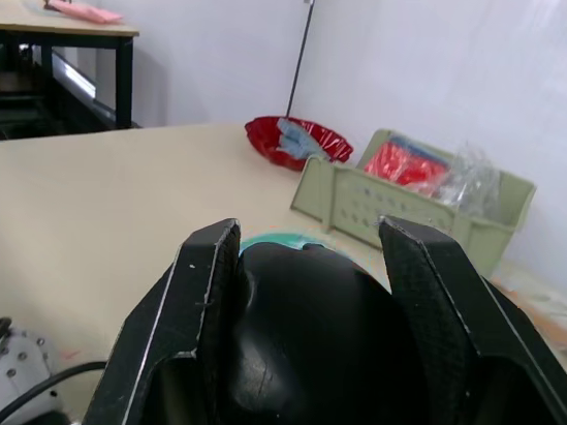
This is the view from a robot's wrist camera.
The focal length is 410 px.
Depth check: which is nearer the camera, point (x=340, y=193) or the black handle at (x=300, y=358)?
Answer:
the black handle at (x=300, y=358)
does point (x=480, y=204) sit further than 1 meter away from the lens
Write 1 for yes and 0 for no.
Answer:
0
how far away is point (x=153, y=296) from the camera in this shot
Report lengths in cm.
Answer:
~6.6 centimeters
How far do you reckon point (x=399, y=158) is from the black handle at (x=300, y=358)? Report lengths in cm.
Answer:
~68.8 centimeters
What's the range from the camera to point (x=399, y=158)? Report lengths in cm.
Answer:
~71.5 centimeters
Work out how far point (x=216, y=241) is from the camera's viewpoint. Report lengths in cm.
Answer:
~8.0 centimeters
